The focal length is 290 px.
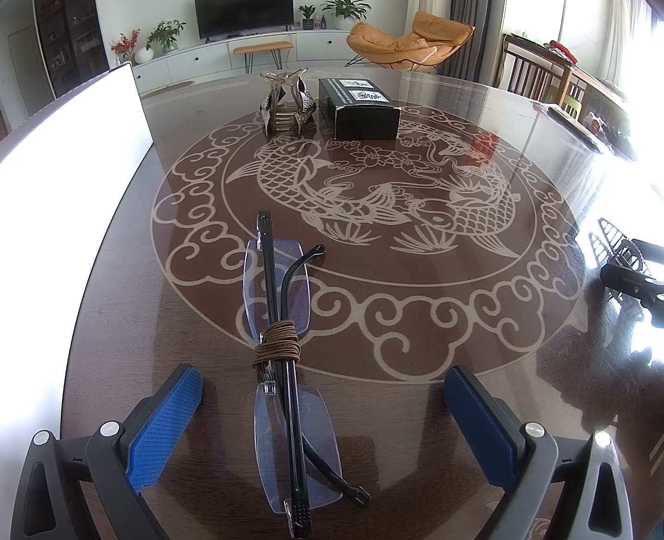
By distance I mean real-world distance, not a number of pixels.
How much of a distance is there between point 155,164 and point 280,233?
0.160 m

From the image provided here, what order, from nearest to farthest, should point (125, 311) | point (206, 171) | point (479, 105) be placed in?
point (125, 311), point (206, 171), point (479, 105)

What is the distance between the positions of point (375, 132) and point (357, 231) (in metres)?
0.118

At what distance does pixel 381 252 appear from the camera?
5.93 inches

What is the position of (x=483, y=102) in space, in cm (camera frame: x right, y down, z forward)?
(24.4, -27.2, 35.9)

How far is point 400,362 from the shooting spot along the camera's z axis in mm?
114

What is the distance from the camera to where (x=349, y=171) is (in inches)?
7.75

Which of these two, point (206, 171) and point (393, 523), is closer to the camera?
point (393, 523)

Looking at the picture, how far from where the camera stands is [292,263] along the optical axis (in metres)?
0.142

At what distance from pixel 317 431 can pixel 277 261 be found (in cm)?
8.3

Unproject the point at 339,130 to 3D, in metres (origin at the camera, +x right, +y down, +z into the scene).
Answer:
(0.007, -0.116, 0.218)

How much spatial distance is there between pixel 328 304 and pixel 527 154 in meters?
0.299

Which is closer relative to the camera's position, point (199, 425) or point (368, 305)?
point (199, 425)

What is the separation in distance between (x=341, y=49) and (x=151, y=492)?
9.108ft

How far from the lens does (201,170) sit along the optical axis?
20.0 cm

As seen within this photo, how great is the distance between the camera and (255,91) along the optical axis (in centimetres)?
32.8

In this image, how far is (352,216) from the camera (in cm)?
16.7

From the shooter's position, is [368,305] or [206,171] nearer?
[368,305]

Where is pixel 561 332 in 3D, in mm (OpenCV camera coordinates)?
(132, 33, 122)

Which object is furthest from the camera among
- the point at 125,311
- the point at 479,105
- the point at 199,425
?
the point at 479,105

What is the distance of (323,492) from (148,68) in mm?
3001

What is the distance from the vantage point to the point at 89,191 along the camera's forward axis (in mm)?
136

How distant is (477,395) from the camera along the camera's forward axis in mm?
80
